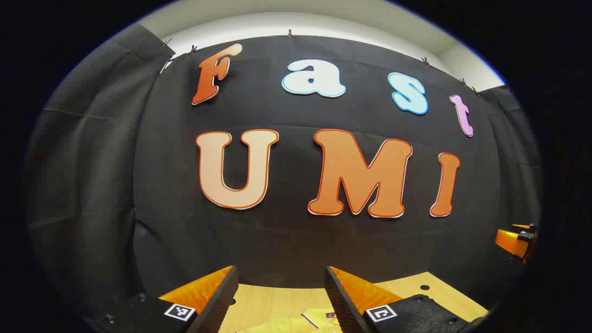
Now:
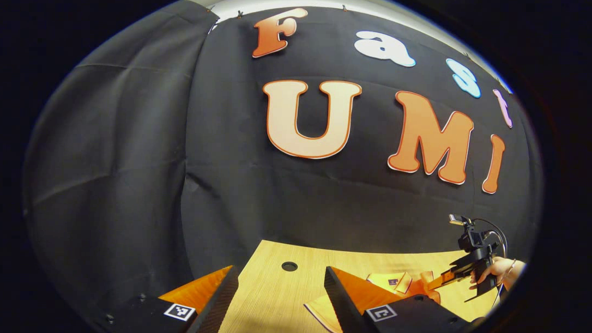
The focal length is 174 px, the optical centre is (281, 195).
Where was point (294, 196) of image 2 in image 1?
[226, 241]
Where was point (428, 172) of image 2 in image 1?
[355, 212]
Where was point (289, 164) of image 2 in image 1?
[220, 213]
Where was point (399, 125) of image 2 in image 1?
[319, 168]
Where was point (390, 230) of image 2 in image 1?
[323, 269]
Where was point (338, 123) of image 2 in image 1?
[257, 174]
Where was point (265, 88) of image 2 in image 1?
[197, 140]
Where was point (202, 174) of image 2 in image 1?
[149, 221]
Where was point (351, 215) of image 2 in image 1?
[280, 257]
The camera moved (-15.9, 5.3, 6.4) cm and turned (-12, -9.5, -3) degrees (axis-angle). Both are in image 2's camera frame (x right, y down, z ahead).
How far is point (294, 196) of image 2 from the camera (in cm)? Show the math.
In image 1: (226, 241)
Lens distortion: too large to triangulate
Depth by eye ≈ 63.5 cm
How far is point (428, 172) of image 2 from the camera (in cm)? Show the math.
In image 1: (355, 212)
Lens distortion: too large to triangulate
Depth by eye ≈ 42.4 cm
